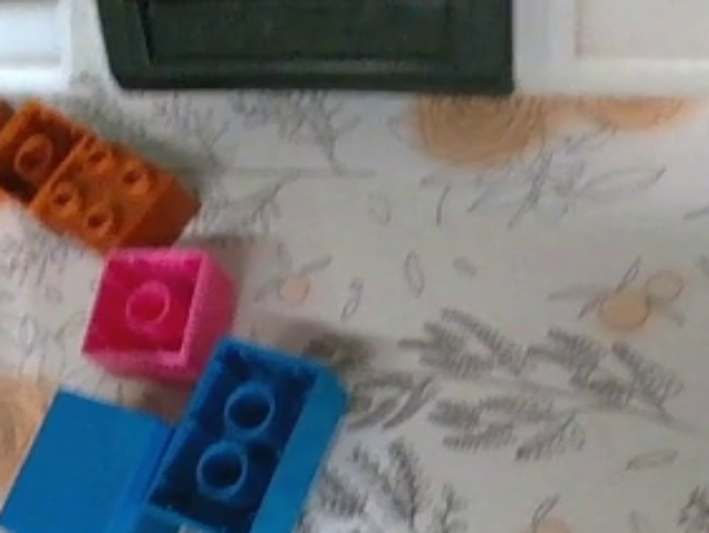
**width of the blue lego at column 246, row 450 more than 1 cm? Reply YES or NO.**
YES.

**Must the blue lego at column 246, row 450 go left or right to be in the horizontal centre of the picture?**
Right.

